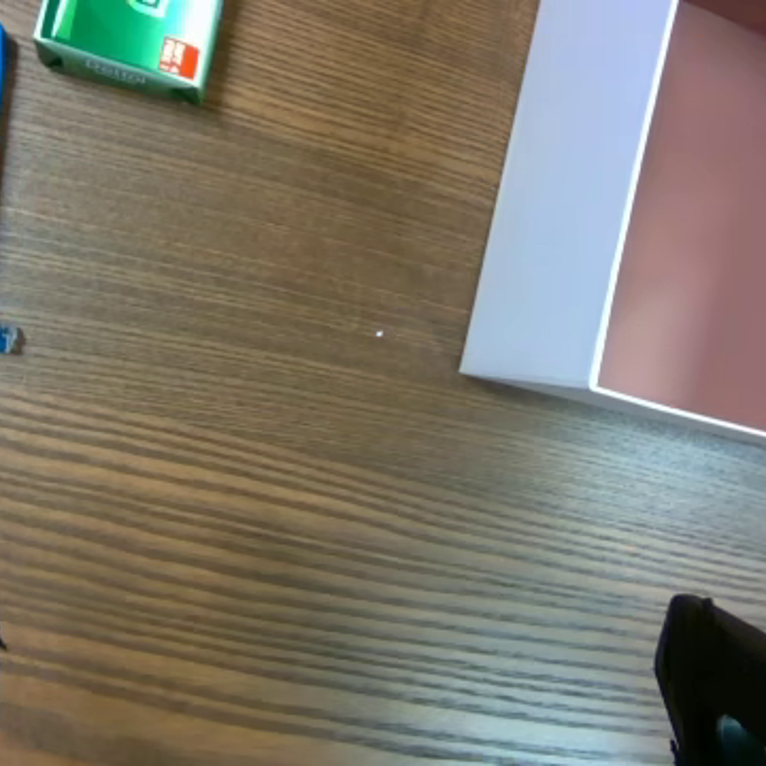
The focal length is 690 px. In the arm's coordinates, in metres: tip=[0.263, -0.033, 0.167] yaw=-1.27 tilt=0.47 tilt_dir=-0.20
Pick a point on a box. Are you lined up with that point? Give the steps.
Box: at (747, 267)
Going straight down, the gripper lands at: (217, 446)
Gap right in the image ≈ 0.251 m
Gap up in the image ≈ 0.079 m
Image right, in the arm's axes = (cos(yaw), sin(yaw)) = (cos(-1.27), sin(-1.27)) = (0.296, -0.955)
Image up, in the arm's axes = (-sin(yaw), cos(yaw)) = (0.955, 0.296)
Move = gap right * image right + gap up * image up = 0.251 * (0.296, -0.955) + 0.079 * (0.955, 0.296) = (0.150, -0.216) m
New position = tip + move = (0.263, -0.033) + (0.150, -0.216) = (0.413, -0.249) m
Length of the move = sqrt(0.150^2 + (-0.216)^2) = 0.263 m
Lined up (within 0.02 m)? 0.263 >= 0.02, so no
